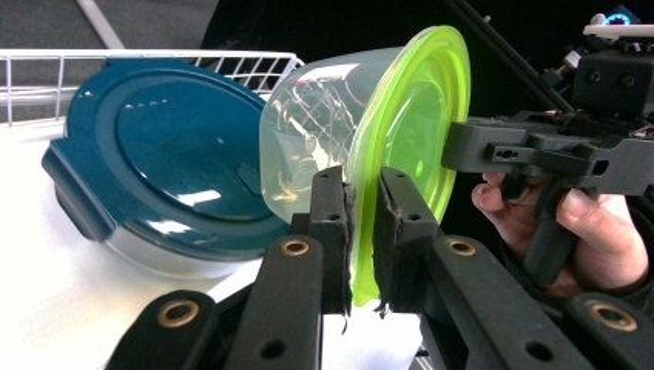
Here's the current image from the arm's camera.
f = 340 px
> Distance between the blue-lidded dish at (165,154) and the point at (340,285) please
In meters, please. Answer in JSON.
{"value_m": 0.145}
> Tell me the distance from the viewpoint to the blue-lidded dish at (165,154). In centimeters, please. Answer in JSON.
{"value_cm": 18.4}
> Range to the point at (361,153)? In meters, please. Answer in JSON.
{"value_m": 0.101}
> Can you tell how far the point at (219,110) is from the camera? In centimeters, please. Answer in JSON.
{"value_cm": 23.4}
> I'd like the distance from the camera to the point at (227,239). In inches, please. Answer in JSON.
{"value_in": 6.9}
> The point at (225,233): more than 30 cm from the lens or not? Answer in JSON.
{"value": false}
